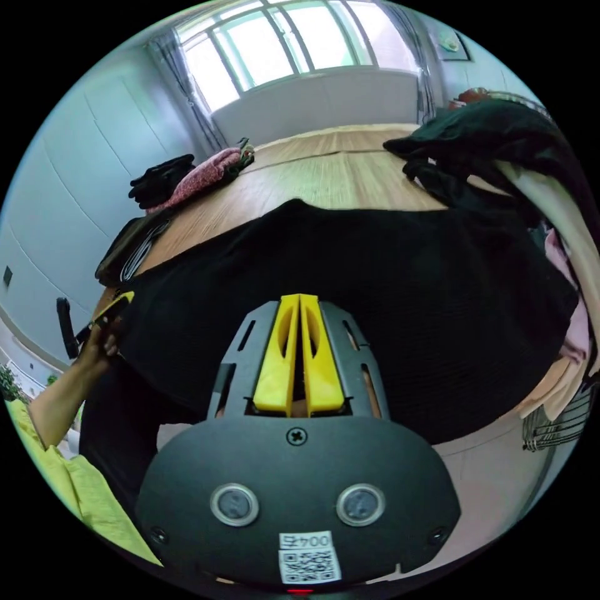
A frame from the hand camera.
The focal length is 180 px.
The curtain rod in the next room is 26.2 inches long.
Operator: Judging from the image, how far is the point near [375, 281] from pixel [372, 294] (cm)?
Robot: It's about 2.2 cm.
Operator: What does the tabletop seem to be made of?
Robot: It seems to be made of wood.
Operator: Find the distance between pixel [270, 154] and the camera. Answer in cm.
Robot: 92.3 cm from the camera.
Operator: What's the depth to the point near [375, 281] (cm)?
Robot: The point near [375, 281] sits about 23.5 cm away.
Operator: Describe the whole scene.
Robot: A fisheye view looks past a dark gripper with yellow jaws at a black garment spread over a wooden surface. More clothes are piled on the left and right, and a hand at the left holds another yellow-tipped tool near the black fabric. Behind the surface is a bright window with gray curtains.
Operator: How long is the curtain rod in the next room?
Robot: It is 26.2 inches long.
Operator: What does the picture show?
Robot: A gripper with yellow jaws is held over a black garment on a wooden surface, with other clothes around it.
